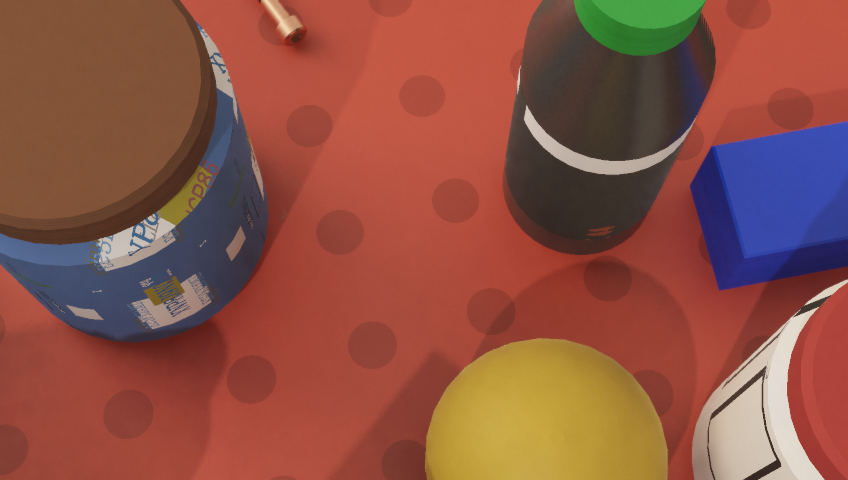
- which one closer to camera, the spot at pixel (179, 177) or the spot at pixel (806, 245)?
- The spot at pixel (179, 177).
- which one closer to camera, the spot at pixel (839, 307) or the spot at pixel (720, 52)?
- The spot at pixel (839, 307).
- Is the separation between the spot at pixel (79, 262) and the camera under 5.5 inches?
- no
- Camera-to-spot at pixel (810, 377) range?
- Approximately 10.8 inches.
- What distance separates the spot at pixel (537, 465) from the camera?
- 12.4 inches.
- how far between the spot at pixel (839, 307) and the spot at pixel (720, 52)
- roughly 6.5 inches
